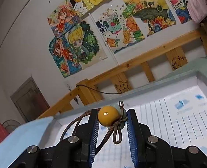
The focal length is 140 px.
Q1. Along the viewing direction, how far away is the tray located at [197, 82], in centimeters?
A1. 21.0 centimeters

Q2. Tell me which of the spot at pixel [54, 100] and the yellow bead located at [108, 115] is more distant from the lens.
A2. The spot at pixel [54, 100]

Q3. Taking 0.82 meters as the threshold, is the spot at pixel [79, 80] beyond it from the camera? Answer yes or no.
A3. Yes

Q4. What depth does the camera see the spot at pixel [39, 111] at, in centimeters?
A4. 172.3 centimeters

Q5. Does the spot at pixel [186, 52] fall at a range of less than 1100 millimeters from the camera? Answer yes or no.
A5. Yes

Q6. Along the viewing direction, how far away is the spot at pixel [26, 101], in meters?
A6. 1.775 meters

